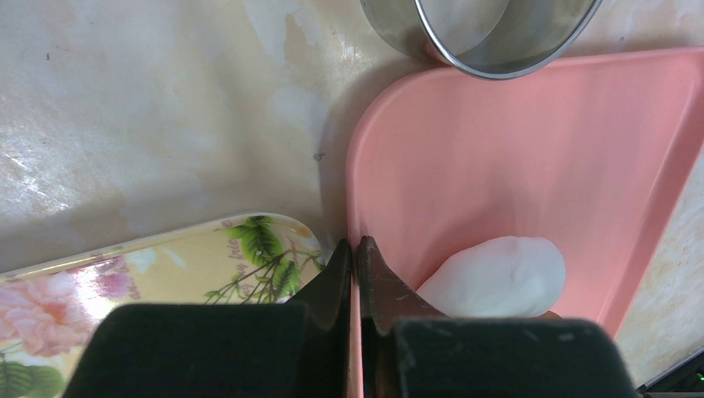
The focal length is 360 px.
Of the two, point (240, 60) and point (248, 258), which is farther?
point (248, 258)

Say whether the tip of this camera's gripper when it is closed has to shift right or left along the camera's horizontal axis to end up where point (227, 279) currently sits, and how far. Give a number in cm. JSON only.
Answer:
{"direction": "left", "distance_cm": 4.9}

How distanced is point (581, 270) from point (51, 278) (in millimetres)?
277

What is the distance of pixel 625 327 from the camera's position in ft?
1.05

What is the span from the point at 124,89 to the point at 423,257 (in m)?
0.13

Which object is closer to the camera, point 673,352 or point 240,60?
point 240,60

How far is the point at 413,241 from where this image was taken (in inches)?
6.44

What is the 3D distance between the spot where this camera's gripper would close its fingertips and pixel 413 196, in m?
0.03

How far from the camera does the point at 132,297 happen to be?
0.12 m

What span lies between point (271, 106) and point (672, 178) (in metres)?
0.26

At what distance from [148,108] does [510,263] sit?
0.538ft

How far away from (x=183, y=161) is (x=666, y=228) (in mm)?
301

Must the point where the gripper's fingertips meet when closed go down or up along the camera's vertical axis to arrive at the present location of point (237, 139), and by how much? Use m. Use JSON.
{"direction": "up", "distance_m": 0.039}

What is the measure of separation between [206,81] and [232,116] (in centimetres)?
1.2

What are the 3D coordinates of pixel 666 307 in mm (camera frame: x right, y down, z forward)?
(295, 104, 340)

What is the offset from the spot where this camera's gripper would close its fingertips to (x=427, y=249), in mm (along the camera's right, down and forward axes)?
(33, 5, 21)

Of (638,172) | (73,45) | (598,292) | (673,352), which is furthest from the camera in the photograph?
(673,352)

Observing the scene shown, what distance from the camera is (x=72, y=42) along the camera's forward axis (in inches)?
3.53

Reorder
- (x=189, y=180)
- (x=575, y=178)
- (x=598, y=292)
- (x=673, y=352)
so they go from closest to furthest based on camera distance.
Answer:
(x=189, y=180)
(x=575, y=178)
(x=598, y=292)
(x=673, y=352)

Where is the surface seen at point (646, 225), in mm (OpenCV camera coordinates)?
(199, 18, 244)

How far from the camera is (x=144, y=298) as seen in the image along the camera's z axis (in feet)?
0.40

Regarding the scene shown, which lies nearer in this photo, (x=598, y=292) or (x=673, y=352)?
(x=598, y=292)

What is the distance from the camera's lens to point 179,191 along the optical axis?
0.12 metres

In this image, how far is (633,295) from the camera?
0.892 ft

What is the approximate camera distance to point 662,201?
0.23 m

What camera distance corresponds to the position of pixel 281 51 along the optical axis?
110 mm

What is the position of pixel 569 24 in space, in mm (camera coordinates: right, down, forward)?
(65, -53, 108)
